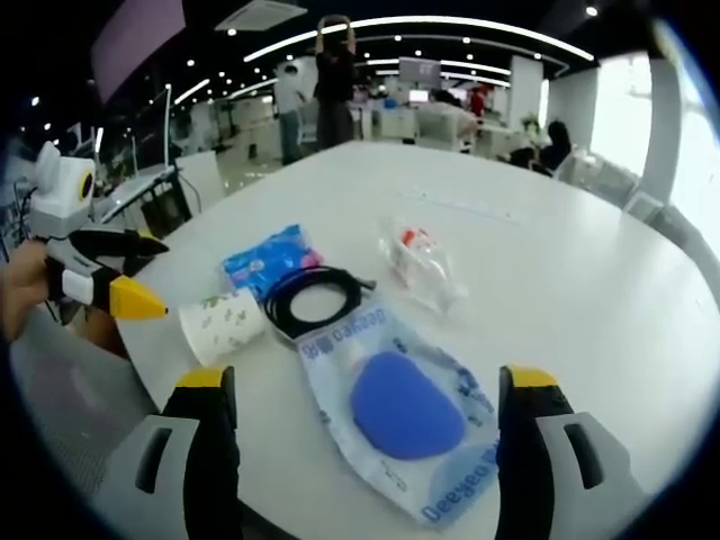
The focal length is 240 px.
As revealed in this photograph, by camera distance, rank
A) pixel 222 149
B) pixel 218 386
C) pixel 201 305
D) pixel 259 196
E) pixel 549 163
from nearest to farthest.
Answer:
pixel 218 386 → pixel 201 305 → pixel 259 196 → pixel 549 163 → pixel 222 149

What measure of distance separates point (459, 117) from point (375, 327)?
222.1cm

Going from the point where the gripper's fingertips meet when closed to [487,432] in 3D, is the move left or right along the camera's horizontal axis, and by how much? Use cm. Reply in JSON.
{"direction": "right", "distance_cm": 8.8}

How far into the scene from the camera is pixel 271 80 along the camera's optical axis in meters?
3.67

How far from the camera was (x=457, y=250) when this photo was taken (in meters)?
0.35

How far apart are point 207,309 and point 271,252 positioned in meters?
0.14

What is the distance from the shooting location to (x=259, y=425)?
15.9 cm

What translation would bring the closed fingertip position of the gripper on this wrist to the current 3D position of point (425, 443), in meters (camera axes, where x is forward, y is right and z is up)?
(0.012, 0.035, -0.081)

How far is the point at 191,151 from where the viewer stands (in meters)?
3.32

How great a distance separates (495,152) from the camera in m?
2.37

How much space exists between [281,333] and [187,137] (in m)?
5.05

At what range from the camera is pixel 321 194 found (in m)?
0.53

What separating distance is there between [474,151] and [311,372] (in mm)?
2544

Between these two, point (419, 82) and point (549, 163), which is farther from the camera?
point (419, 82)

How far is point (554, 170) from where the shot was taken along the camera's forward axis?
1.63 metres

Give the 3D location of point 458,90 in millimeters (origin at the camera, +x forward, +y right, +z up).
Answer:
(3958, 2074, 3879)

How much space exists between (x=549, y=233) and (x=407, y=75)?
309.8 cm

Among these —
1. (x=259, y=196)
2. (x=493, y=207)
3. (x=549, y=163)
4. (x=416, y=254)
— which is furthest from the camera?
(x=549, y=163)

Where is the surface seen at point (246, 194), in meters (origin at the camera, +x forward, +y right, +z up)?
(0.582, -0.326, 0.196)

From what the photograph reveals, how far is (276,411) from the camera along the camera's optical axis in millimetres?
172

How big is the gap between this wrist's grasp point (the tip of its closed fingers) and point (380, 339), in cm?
9.9

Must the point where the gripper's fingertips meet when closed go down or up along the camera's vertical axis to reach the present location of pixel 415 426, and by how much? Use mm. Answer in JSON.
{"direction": "down", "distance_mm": 71}

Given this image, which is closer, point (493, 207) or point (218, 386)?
point (218, 386)

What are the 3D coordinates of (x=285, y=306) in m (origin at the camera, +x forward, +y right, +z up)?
(0.266, -0.093, -0.049)

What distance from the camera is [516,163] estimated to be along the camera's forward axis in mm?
2061

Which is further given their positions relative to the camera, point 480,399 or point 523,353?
point 523,353

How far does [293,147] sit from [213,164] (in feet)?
6.02
